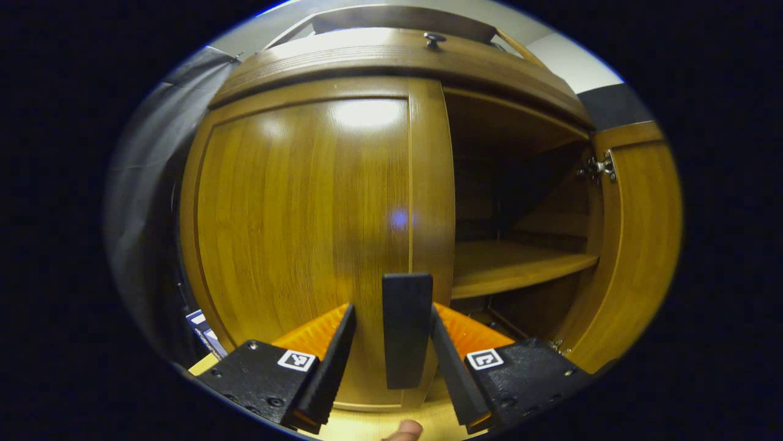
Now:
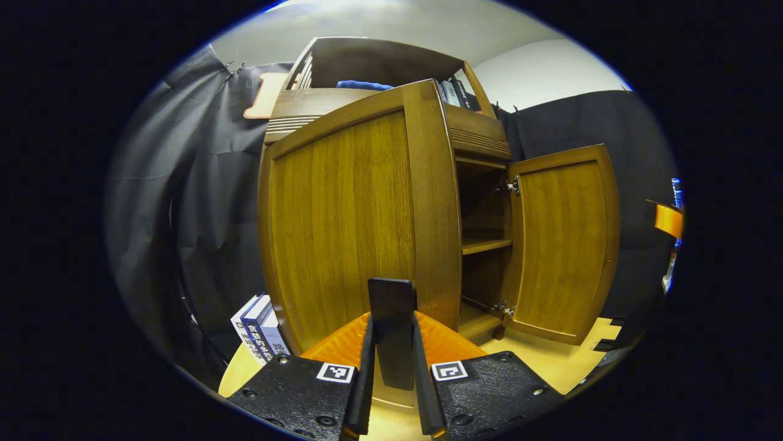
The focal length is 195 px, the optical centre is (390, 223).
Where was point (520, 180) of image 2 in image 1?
[615, 158]
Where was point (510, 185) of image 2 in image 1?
[600, 165]
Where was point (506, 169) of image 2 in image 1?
[590, 141]
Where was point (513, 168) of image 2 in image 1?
[601, 139]
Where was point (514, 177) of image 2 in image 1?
[605, 152]
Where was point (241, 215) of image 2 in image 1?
hidden
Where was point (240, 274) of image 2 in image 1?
hidden
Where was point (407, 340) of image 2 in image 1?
on the gripper
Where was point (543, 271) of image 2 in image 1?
[626, 311]
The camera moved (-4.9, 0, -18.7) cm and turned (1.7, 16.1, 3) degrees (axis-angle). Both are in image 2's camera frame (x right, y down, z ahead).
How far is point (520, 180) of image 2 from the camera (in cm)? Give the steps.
In image 1: (615, 158)
Lens distortion: too large to triangulate
Depth ~ 37.9 cm
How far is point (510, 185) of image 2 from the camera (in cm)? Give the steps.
In image 1: (600, 165)
Lens distortion: too large to triangulate
Depth ~ 40.6 cm
